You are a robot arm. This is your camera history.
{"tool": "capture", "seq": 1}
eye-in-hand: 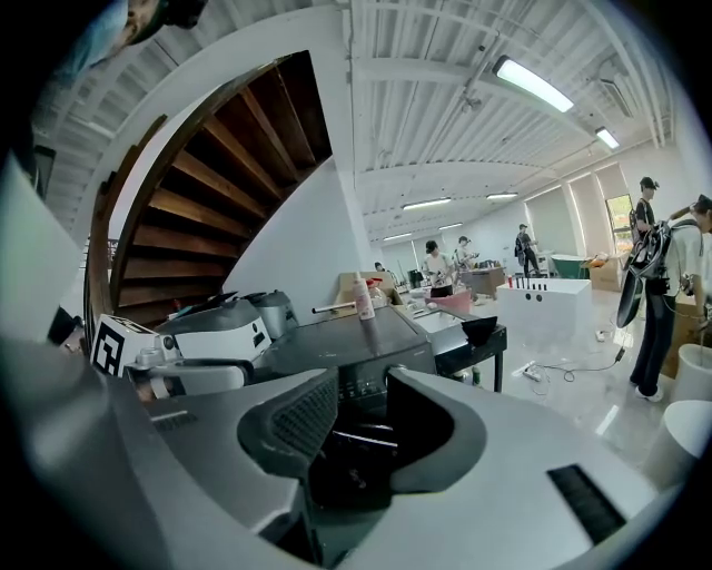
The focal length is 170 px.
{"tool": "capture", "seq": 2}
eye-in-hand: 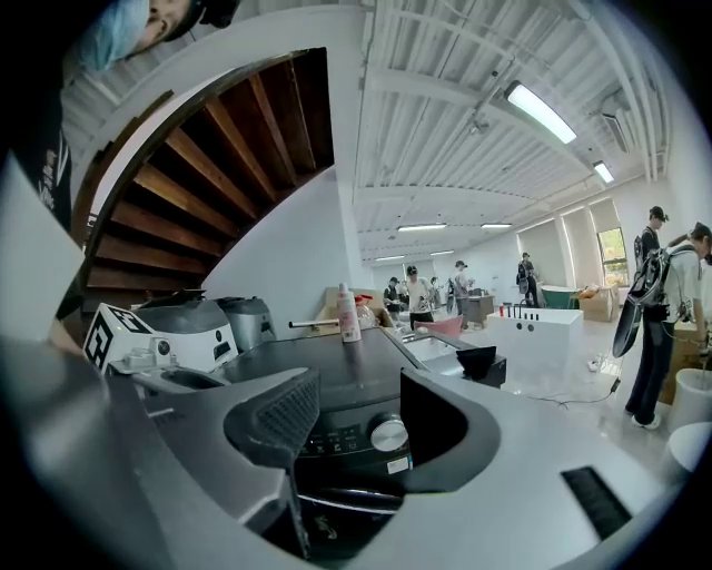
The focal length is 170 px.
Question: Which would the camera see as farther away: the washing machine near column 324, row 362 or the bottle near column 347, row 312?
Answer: the bottle

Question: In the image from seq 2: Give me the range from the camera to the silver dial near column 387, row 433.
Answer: 213 mm

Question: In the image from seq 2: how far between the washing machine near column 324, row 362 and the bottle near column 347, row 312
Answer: 207 mm

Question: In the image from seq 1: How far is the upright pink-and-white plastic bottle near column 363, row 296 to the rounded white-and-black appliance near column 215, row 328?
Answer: 673 mm

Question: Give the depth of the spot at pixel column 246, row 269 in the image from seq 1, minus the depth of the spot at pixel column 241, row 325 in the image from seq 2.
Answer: 697 mm

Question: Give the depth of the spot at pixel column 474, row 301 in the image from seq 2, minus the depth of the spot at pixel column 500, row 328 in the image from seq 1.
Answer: 2907 mm

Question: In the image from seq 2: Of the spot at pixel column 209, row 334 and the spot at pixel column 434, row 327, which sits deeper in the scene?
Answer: the spot at pixel column 434, row 327

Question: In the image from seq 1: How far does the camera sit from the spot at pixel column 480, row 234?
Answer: 4746 mm

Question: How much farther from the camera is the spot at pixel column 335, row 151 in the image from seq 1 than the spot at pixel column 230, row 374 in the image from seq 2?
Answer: 1108 mm

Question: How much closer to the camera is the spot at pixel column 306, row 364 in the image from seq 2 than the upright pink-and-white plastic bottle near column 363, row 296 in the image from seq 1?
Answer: 308 mm

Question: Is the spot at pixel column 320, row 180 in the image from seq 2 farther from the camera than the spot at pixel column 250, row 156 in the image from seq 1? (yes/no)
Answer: yes

